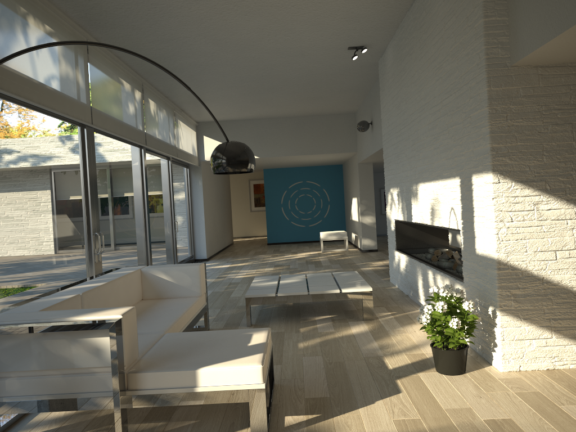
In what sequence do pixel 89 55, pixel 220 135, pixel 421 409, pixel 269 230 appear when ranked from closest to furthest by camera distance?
pixel 421 409 → pixel 89 55 → pixel 220 135 → pixel 269 230

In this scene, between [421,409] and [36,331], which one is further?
[421,409]

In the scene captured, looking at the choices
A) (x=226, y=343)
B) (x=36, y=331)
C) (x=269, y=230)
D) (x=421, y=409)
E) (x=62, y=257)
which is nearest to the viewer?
(x=36, y=331)

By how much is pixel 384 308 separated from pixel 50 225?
3.34 meters

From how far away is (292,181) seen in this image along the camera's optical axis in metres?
14.4

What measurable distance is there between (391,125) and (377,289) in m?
2.08

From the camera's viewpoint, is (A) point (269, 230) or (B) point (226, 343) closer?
(B) point (226, 343)

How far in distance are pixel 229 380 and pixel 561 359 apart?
2.17m

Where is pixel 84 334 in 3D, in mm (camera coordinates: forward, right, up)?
(2464, -1007, -617)

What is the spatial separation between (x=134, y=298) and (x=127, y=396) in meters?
1.86

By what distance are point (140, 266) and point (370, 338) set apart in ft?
7.13

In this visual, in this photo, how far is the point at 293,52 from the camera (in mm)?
6243

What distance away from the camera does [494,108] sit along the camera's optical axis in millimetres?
3188

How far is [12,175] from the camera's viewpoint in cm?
380

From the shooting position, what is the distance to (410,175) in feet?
17.7

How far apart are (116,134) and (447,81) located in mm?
3814

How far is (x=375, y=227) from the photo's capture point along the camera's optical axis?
10.9 m

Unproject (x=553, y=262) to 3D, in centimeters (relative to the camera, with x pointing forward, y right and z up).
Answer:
(319, 170, -34)

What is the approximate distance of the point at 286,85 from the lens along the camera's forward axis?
26.2 feet

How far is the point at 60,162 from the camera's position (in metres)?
4.59

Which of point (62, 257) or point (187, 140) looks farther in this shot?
point (187, 140)

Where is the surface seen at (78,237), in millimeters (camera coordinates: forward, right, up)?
(4877, -2049, -269)

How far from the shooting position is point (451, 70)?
3856 mm
